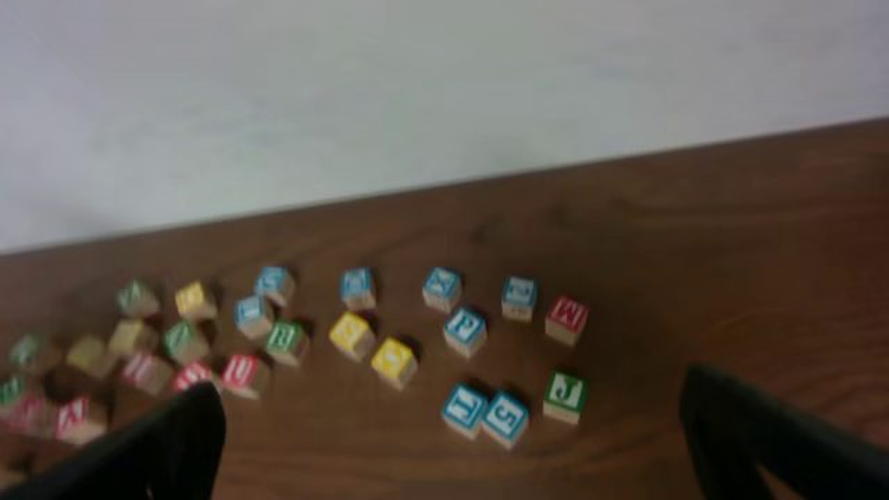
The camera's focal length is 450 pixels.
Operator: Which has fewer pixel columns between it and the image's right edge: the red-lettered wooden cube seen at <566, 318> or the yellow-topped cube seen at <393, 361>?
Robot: The red-lettered wooden cube
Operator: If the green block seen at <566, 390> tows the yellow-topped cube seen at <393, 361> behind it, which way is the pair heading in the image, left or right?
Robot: Right
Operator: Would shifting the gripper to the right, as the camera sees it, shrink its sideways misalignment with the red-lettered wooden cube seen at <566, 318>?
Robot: Yes
